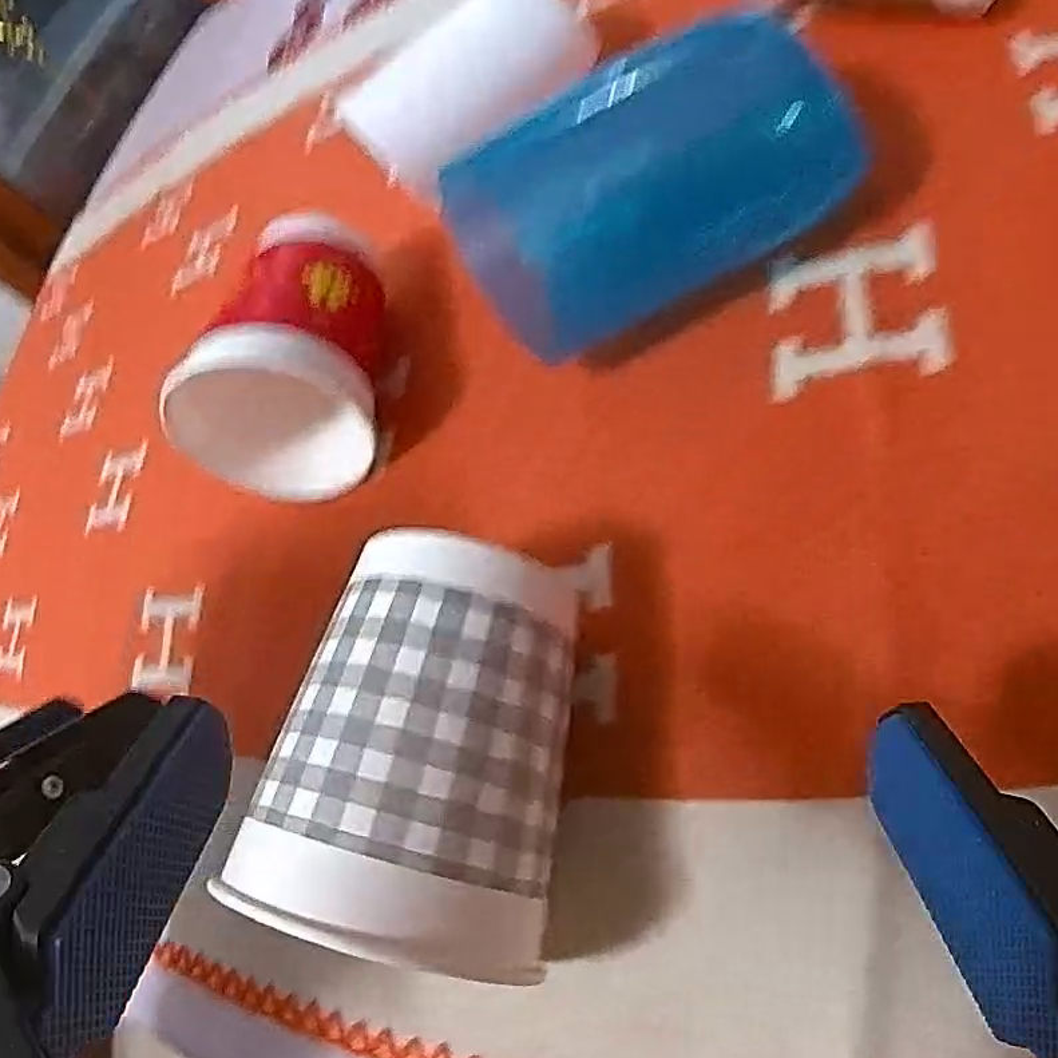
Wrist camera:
(1) If the grey checked paper cup at [396, 836] is the reference, is the red cup at [270, 396] farther from the camera or closer?
A. farther
B. closer
Solution: A
(2) Which way sideways should the red cup at [270, 396] move so that it sits halfway across the photo horizontally?
A. right
B. left
Solution: A
(3) Regarding the picture, is the red cup at [270, 396] down or up from the grey checked paper cup at [396, 836]?
A. up
B. down
Solution: A
